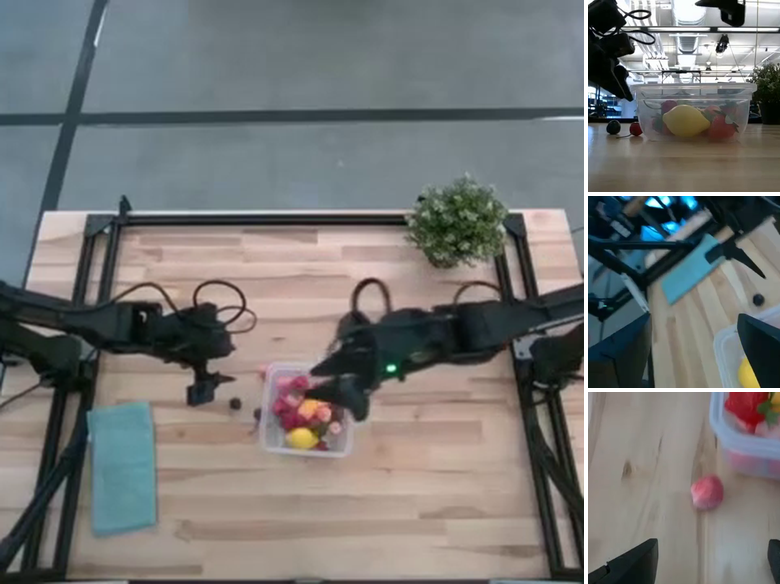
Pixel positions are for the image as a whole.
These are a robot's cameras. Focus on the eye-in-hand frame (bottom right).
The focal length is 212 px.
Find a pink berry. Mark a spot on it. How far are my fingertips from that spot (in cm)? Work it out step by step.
Where the fingertips would meet: pixel (714, 548), depth ≈ 11.0 cm
Pink berry: pixel (707, 492), depth ≈ 17.0 cm
Forward = object depth - fingertip depth = 17.0 - 11.0 = 6.0 cm
Right of the fingertips ≈ 0.0 cm
Down from the fingertips ≈ -3.4 cm
Straight-line distance = sqrt(forward^2 + right^2 + down^2) = sqrt(6.0^2 + 0.0^2 + (-3.4)^2) = 6.9 cm
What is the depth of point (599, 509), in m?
0.186
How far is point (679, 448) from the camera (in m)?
0.207
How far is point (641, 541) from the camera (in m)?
0.178
